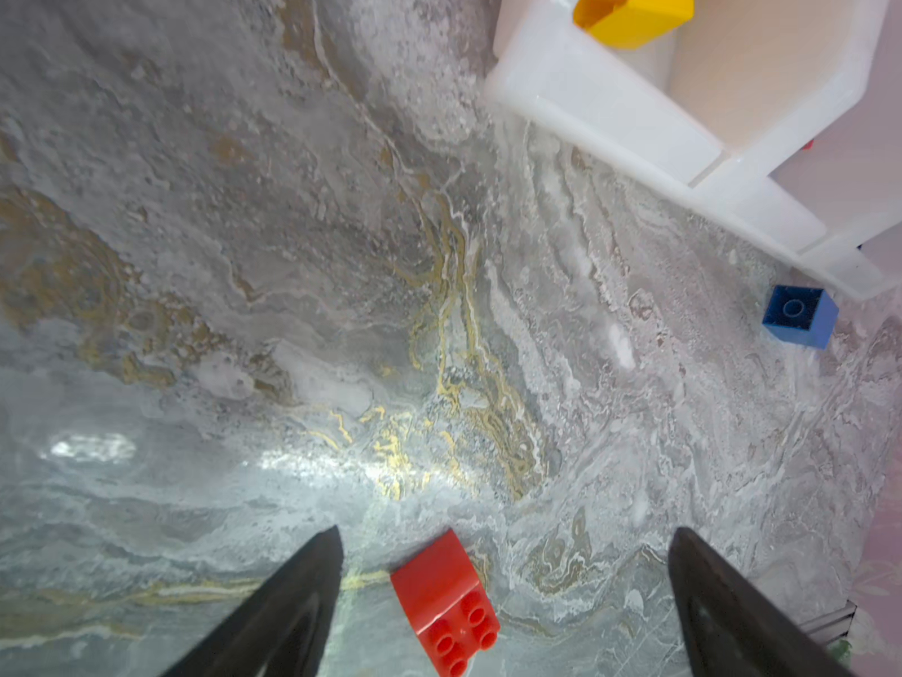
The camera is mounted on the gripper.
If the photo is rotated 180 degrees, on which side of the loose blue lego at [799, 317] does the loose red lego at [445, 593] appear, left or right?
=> Right
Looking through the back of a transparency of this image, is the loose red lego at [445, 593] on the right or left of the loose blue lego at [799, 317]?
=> Right
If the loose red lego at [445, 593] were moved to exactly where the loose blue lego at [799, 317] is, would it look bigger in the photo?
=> No
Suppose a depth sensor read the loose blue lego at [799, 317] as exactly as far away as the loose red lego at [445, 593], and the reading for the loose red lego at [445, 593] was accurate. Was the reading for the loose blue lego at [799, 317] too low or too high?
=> Too low
